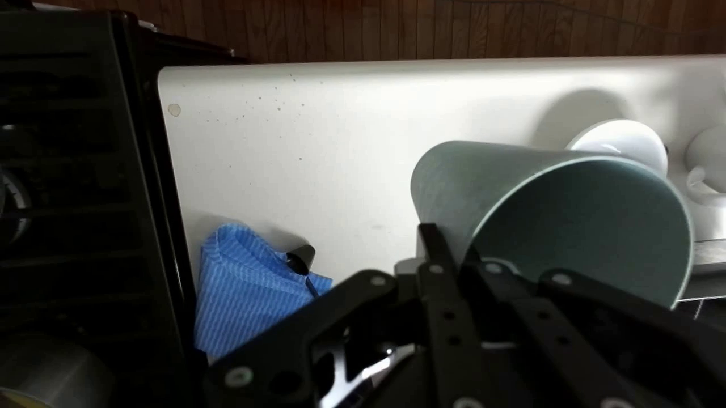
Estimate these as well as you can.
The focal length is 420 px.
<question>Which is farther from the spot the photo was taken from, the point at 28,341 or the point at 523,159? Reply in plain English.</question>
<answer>From the camera's viewpoint, the farther of the point at 28,341 and the point at 523,159 is the point at 28,341.</answer>
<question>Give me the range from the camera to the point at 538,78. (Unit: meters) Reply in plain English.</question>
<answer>The point at 538,78 lies at roughly 0.466 metres from the camera.</answer>
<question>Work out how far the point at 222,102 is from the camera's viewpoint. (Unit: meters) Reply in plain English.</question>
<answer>From where the picture was taken, the point at 222,102 is about 0.436 metres away.</answer>
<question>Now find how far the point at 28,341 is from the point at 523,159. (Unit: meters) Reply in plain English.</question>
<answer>In the real scene, the point at 523,159 and the point at 28,341 are separated by 0.508 metres, point to point.</answer>
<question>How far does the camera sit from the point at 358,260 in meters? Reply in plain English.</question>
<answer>From the viewpoint of this photo, the point at 358,260 is 0.511 metres away.</answer>
